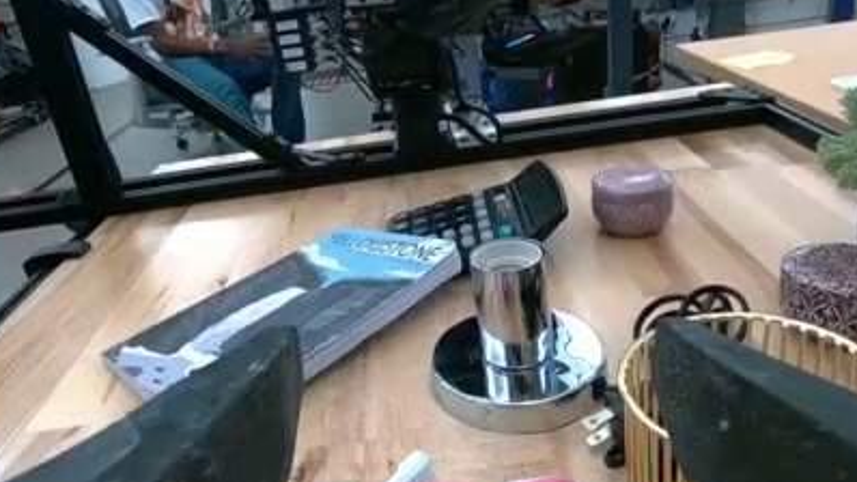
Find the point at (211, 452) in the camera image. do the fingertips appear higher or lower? higher
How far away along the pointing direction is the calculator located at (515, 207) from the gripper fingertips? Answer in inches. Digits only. 16.8
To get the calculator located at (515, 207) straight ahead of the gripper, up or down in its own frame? down
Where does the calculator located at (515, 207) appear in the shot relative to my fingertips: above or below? above
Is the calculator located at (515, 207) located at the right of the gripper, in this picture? yep
